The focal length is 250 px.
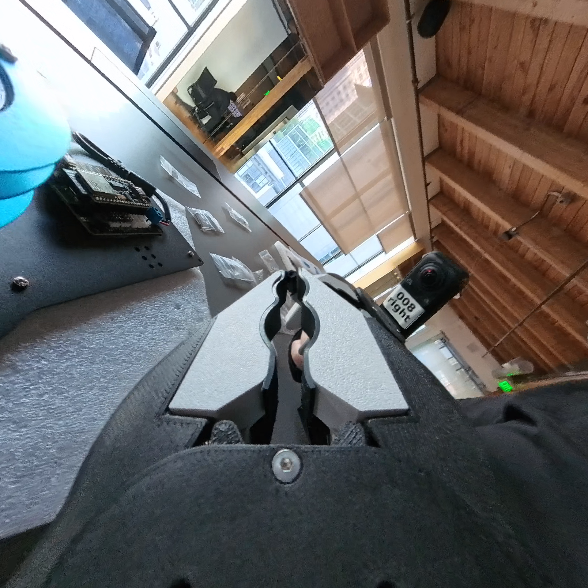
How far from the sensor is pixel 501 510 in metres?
0.047

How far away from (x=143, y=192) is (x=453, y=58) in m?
4.377

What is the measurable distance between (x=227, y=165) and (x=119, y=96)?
298.0 centimetres

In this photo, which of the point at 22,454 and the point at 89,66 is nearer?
the point at 22,454

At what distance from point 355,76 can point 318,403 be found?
13.833 feet

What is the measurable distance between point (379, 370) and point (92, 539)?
70mm

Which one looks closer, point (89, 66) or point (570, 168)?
point (89, 66)

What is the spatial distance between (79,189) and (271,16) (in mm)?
3368

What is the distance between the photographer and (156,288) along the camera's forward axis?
0.619 feet

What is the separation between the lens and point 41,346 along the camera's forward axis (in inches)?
4.36

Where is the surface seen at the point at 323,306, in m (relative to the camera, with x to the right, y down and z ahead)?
(0.012, 0.005, 0.102)

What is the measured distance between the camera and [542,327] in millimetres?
4570

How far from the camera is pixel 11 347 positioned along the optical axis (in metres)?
0.102

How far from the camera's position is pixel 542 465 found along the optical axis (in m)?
0.198

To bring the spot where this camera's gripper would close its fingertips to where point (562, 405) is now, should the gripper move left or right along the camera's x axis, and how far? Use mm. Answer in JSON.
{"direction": "right", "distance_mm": 266}

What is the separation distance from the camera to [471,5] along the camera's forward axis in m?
2.404

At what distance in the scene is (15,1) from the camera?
0.275m

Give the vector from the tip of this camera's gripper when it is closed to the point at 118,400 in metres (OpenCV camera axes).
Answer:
(-0.087, 0.068, -0.029)

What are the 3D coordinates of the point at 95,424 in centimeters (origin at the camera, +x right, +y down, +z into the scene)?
(-8.9, 5.8, 11.0)

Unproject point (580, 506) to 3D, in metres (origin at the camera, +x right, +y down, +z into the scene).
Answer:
(0.194, 0.144, 0.167)

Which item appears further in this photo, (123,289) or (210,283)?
(210,283)

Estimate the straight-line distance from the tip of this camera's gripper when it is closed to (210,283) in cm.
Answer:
14.5

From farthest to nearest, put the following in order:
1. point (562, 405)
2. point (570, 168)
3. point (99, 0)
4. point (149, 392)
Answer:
point (570, 168) → point (99, 0) → point (562, 405) → point (149, 392)

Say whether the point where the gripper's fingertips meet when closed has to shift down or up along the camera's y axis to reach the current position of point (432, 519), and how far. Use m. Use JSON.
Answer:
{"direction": "down", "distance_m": 0.054}

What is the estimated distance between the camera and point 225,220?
1.407 feet

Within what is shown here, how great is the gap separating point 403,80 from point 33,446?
4492mm

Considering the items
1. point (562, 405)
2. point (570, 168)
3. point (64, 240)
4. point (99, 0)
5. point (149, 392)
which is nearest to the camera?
point (149, 392)
